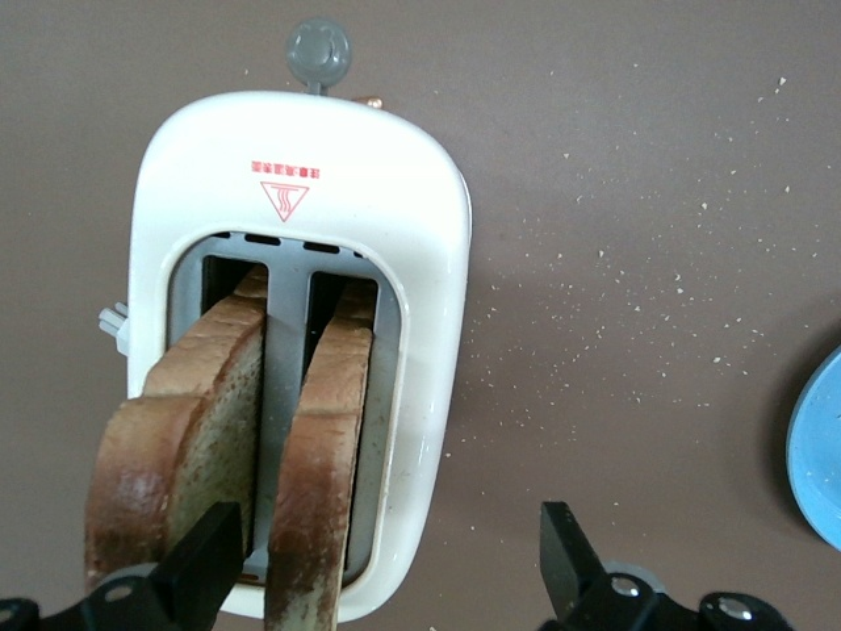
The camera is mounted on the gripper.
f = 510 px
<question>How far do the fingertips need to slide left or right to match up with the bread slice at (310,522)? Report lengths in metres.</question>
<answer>0.018 m left.</answer>
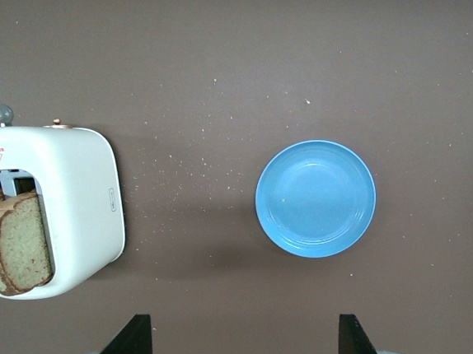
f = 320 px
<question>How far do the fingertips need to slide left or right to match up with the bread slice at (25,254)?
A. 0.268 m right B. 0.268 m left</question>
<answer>B</answer>
